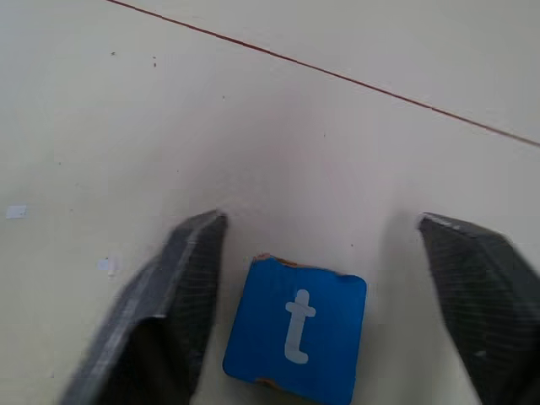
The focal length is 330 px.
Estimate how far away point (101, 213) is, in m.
0.10
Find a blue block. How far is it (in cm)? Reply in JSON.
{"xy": [295, 339], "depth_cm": 8.3}
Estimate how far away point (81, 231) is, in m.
0.10
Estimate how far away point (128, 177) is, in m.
0.11
